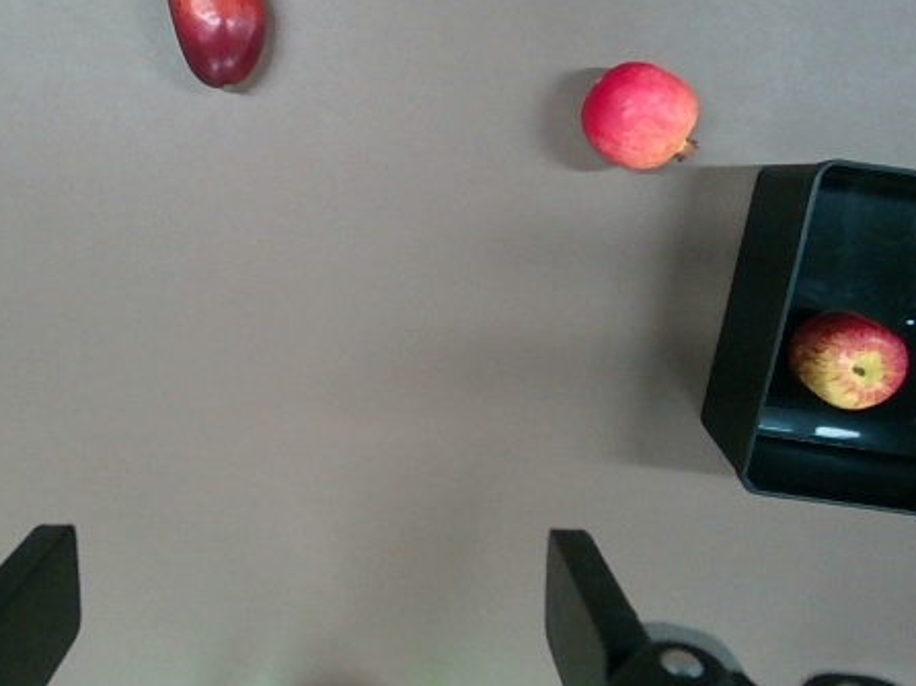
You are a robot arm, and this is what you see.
A crop window is centered on the apple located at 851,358. To re-center it on the paler pinkish-red round fruit located at 639,111, which way should it slide, left or right?
left
Viewed from the camera, which direction does the apple move if it trades places with the paler pinkish-red round fruit located at 639,111: right or left?
left
To group a napkin with the box located at 892,245, which side of the photo, left or right, should it be placed on?
right
If objects were handed over in order from the top of the image to the bottom, which of the apple or the paler pinkish-red round fruit located at 639,111 would be handed over first?
the paler pinkish-red round fruit
